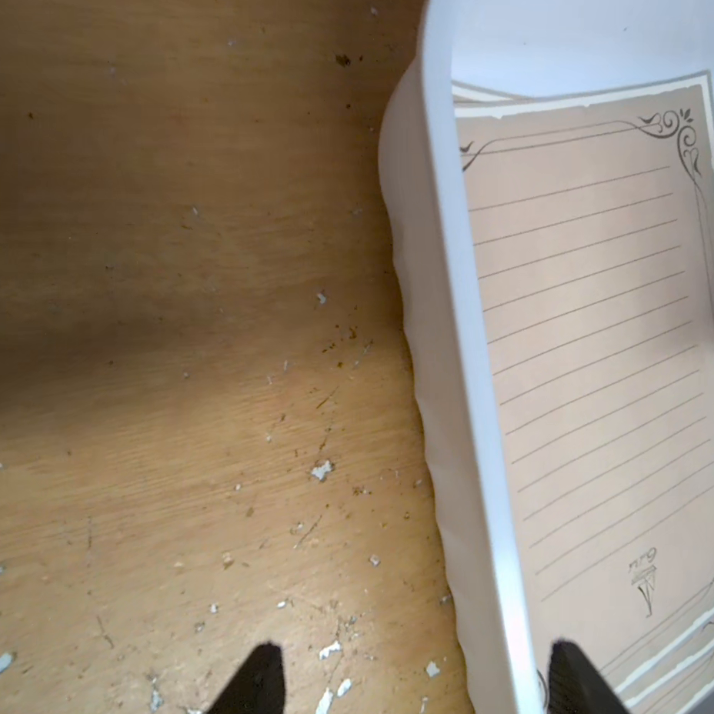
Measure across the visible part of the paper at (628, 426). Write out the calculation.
Actual size ≈ 24.7 cm
Edge pixels: (582, 98), (660, 654)
Apparent size = √((660 - 582)² + (654 - 98)²) = 561 px
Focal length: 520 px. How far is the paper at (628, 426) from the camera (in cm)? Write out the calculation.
Distance from the camera = focal length × actual size / apparent size = 520 × 24.7 / 561 = 22.9 cm
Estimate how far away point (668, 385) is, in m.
0.252
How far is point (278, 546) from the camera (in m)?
0.175
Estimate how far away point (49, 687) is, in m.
0.147
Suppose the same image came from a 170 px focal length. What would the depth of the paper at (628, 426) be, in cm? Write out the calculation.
Distance from the camera = focal length × actual size / apparent size = 170 × 24.7 / 561 = 7.5 cm
